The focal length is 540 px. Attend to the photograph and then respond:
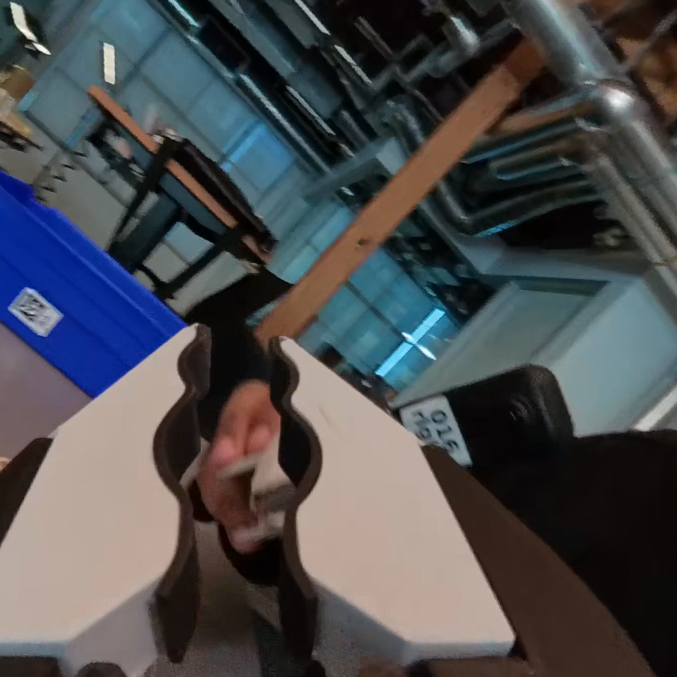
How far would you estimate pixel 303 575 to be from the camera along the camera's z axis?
70 millimetres

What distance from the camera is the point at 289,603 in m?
0.073

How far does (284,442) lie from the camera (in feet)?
0.355

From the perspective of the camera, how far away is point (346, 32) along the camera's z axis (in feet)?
14.707

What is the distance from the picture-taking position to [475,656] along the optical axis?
63mm

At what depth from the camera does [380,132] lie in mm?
4900

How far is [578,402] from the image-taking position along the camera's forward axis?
129.97 inches

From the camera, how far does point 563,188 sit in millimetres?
3576

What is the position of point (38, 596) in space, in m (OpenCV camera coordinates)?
(-0.038, 0.033, 0.060)

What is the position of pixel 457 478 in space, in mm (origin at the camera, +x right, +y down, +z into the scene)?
(18, 24, 90)

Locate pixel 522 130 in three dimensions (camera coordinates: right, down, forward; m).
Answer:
(0.873, -1.006, 3.055)

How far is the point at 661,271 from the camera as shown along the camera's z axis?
311.2 centimetres
